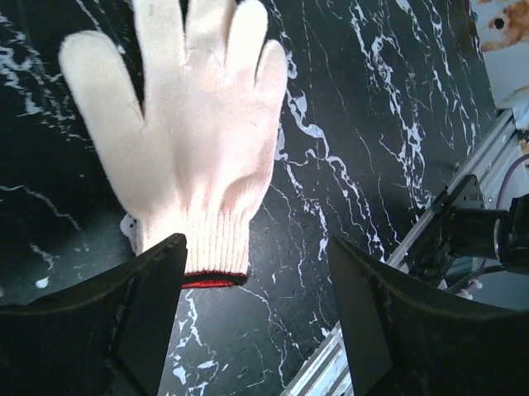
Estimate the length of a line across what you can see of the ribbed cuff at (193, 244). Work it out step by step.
True span ≈ 5.0 cm
Edges: (193, 214), (193, 287)
Span in the image = 287 - 214 = 73 px
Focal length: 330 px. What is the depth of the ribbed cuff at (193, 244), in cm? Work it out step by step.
Distance = focal length * true span / span in the image = 330 * 5.0 / 73 = 22.6 cm
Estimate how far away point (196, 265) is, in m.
0.21
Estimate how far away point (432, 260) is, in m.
0.40
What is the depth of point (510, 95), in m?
0.56
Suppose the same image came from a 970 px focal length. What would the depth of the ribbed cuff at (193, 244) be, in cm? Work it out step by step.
Distance = focal length * true span / span in the image = 970 * 5.0 / 73 = 66.4 cm
